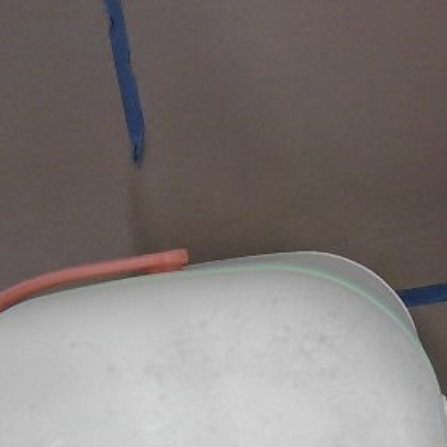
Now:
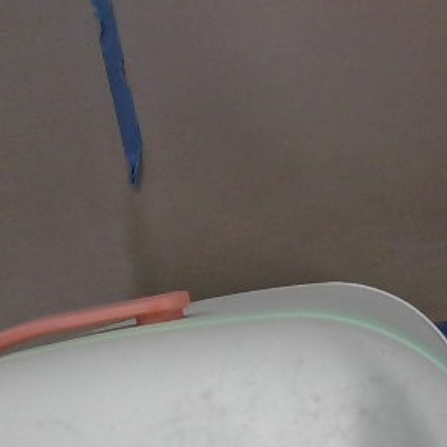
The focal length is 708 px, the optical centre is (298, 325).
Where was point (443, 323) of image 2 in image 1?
[402, 291]
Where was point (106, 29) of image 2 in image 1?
[114, 25]
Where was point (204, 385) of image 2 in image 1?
[201, 317]
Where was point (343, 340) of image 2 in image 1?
[309, 286]
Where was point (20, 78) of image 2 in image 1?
[36, 65]
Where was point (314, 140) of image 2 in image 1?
[295, 128]
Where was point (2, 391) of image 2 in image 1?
[39, 321]
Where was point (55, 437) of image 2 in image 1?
[83, 356]
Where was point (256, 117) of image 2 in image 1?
[244, 106]
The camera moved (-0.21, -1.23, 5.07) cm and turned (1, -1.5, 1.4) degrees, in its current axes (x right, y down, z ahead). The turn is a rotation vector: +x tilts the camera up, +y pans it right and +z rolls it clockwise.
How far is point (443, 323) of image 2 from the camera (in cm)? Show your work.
Same point in image 1: (402, 291)
Lens distortion: small
Corrected for the turn = (402, 291) rotated by (-1, 1.5, -1.4) degrees = (420, 300)
Parallax in x = 420 - 443 = -23 px
Pixels from centre = 420 - 298 = 122 px
Depth = (focal length · move right - pixels from centre · move ahead) / parallax = (708 · (-0.21) - 122 · 5.07) / (-23) = (-148.68 - 618.54) / (-23) = -767.22 / (-23) = 33.4 cm
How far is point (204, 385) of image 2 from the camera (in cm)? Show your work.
Same point in image 1: (201, 317)
Lens distortion: small
Corrected for the turn = (201, 317) rotated by (-1, 1.5, -1.4) degrees = (220, 332)
Parallax in y = 332 - 385 = -53 px
Pixels from centre = 332 - 325 = 7 px
Depth = (focal length · move down - pixels from centre · move ahead) / parallax = (708 · (-1.23) - 7 · 5.07) / (-53) = (-870.84 - 35.49) / (-53) = -906.33 / (-53) = 17.1 cm
